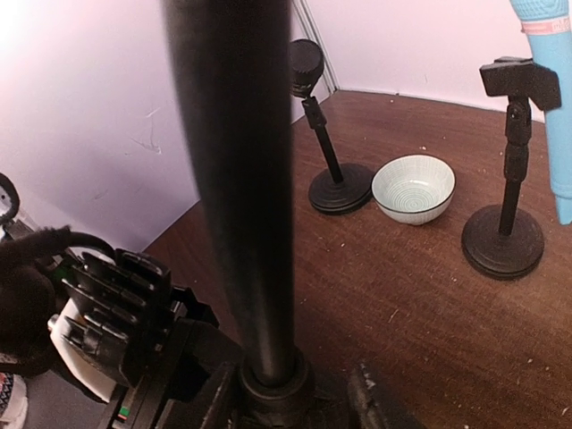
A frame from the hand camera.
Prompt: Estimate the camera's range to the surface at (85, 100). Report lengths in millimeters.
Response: I'd estimate 483 millimeters.

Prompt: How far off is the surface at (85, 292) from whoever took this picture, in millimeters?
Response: Roughly 64 millimeters.

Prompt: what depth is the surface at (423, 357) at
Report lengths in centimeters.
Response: About 26.6 centimeters from the camera.

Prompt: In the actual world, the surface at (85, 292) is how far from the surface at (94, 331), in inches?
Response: Just about 0.4 inches.

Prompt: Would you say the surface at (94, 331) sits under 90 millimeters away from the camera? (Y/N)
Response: Y

